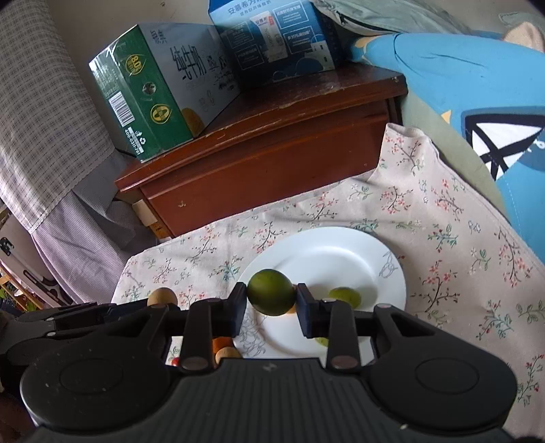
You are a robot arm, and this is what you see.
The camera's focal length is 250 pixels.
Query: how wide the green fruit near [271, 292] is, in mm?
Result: Around 28 mm
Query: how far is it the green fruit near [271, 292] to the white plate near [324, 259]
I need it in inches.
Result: Around 7.5 in
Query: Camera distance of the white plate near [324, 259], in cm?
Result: Around 31.5 cm
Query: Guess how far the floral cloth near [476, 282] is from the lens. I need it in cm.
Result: Around 20.2 cm
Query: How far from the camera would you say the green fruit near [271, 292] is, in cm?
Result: Around 13.6 cm
